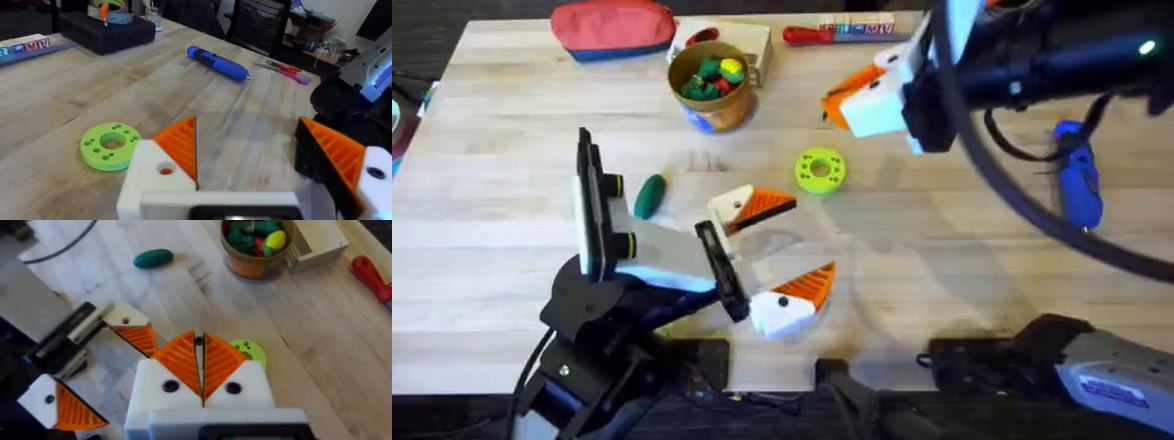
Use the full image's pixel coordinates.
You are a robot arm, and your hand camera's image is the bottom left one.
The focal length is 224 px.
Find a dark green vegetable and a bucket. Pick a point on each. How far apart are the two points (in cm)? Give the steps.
Dark green vegetable: pixel (153, 258), depth ≈ 49.9 cm
Bucket: pixel (257, 247), depth ≈ 44.6 cm
Difference in the image plane ≈ 21.8 cm
Depth difference = 49.9 − 44.6 = 5.3 cm
Straight-line distance = √(difference in the image plane² + depth difference²) = √(21.8² + 5.3²) = 22.4 cm
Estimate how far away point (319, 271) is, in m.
0.497
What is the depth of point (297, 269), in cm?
48.2
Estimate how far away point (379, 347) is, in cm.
44.5
